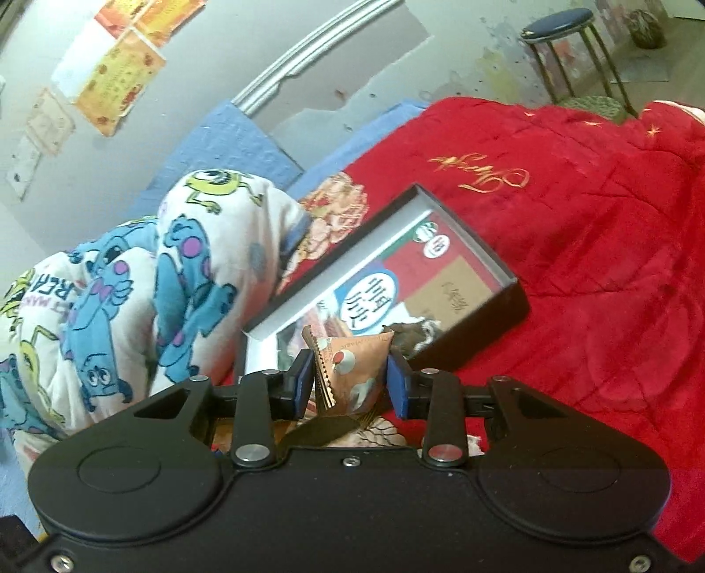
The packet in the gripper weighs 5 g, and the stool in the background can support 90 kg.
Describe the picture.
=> A gripper holds a small orange-brown packet above an open box on a bed with a red cover, beside a bunched-up cartoon-print blanket.
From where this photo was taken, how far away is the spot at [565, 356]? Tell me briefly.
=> 18.1 cm.
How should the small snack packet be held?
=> Gently, so the contents aren't crushed.
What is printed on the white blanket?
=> It has blue and green cartoon monsters printed on it.
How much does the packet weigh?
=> The packet weighs 5 g.
